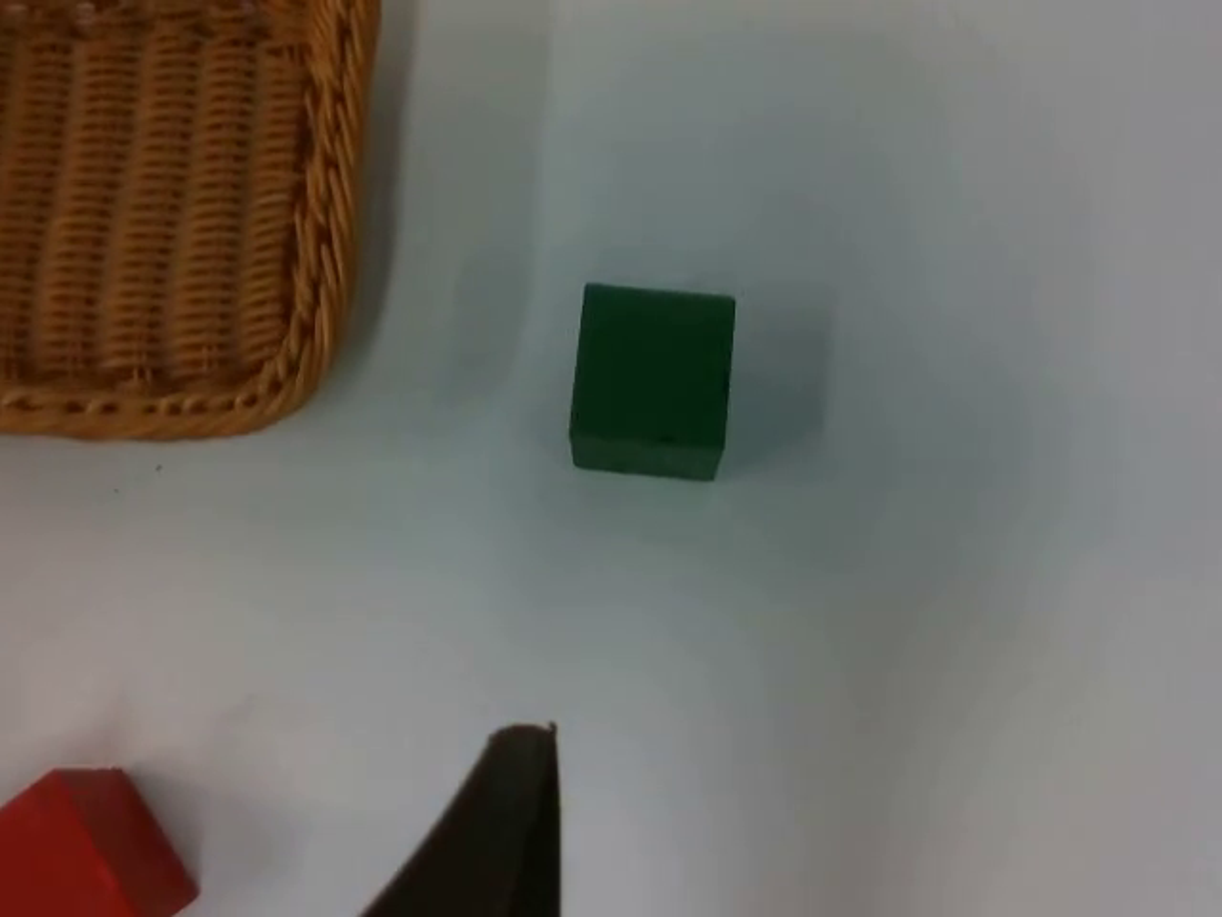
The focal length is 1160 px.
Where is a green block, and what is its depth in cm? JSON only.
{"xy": [655, 352], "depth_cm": 36.0}
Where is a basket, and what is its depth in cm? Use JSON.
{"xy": [180, 134], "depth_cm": 42.5}
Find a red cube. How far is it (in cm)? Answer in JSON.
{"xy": [86, 851], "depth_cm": 33.2}
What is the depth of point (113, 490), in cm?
40.7
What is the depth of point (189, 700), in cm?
39.0
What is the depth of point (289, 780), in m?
0.38
